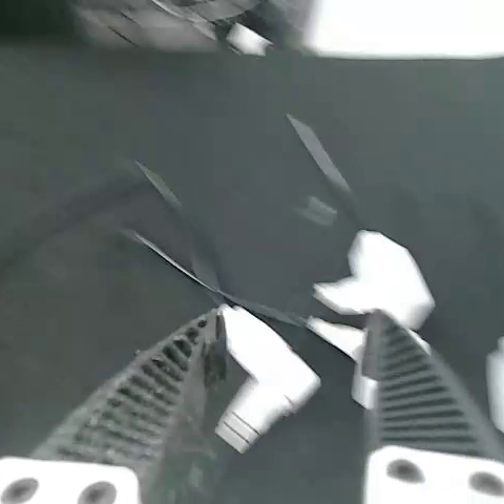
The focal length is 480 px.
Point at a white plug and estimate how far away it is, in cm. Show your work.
Location: (385, 282)
Endpoints: (362, 313), (405, 249)
Size in the image = √((405 − 362)² + (313 − 249)²) = 77 px
Actual size ≈ 5.1 cm
Distance from the camera = focal length × actual size ÷ size in the image = 480 × 5.1 ÷ 77 = 31.8 cm
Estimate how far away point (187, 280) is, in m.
0.308
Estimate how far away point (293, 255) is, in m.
0.327
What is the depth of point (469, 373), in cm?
30.7
